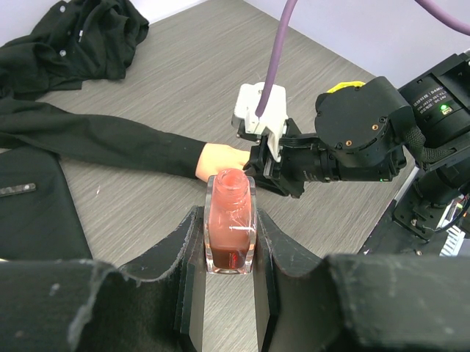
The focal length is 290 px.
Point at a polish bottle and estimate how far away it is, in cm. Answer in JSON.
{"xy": [230, 197], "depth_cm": 10.7}
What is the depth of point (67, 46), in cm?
57.5
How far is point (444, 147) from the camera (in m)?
0.250
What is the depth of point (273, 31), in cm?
77.9
